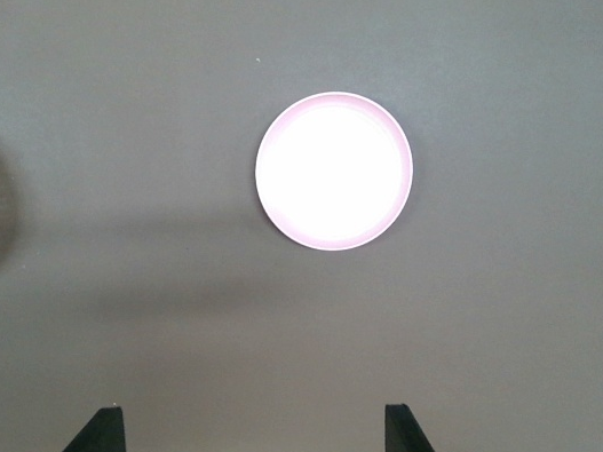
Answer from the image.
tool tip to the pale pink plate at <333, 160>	44.2 cm
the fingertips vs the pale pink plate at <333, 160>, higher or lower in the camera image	lower
